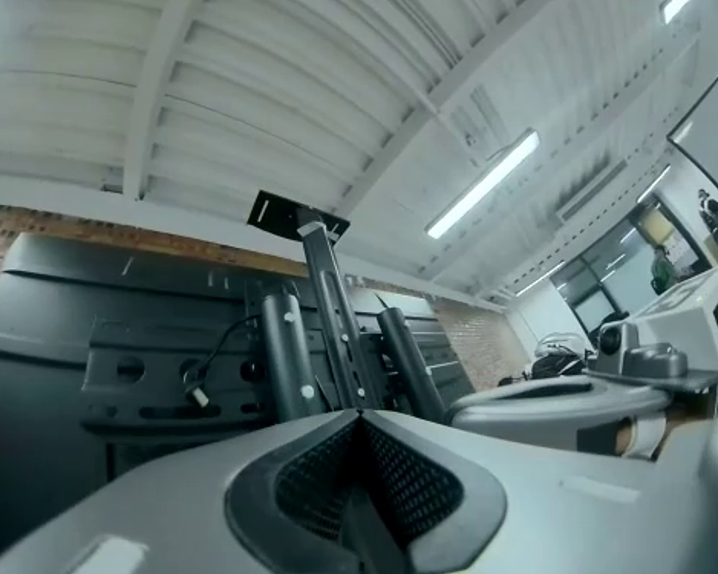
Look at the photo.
The plug located at 199,397 has a depth from the camera of 0.20 m.
The spot at 420,130 appears at a camera distance of 1.38 m.
The distance separating the spot at 395,198 and the plug located at 199,397 is roughly 2.09 m.
The depth at the spot at 486,358 is 2.77 m.
Depth-wise, of the spot at 541,277 and the spot at 411,192, the nearer is the spot at 411,192.
